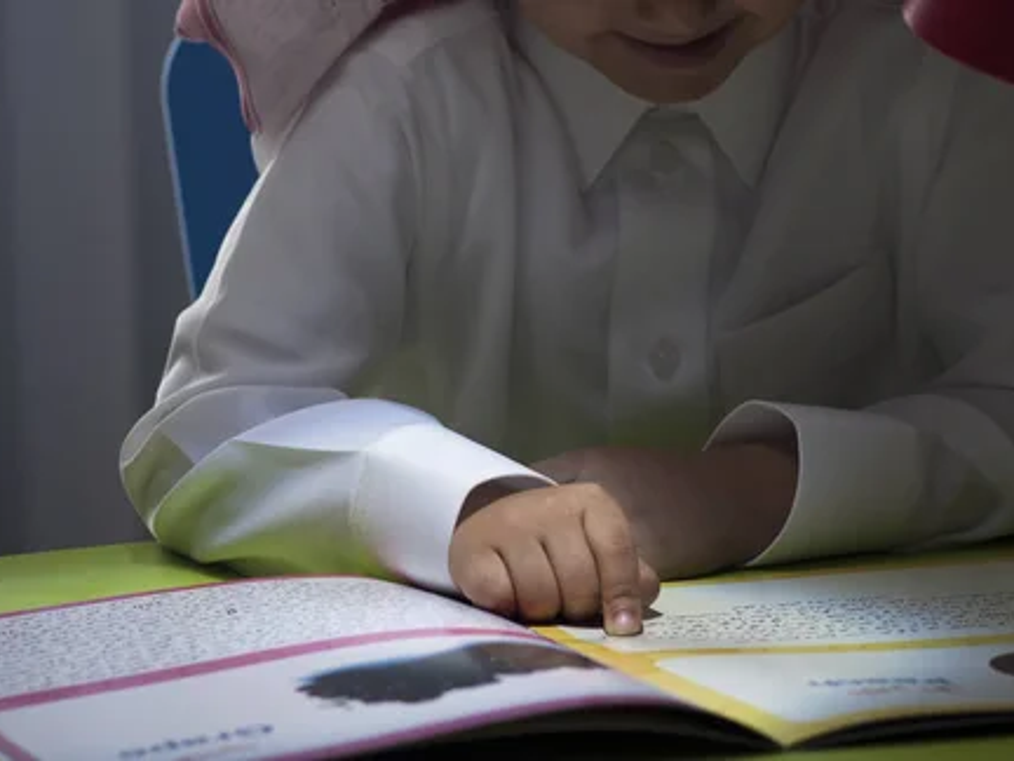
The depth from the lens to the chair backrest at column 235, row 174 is 120 centimetres.
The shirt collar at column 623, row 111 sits 110 centimetres from the camera.
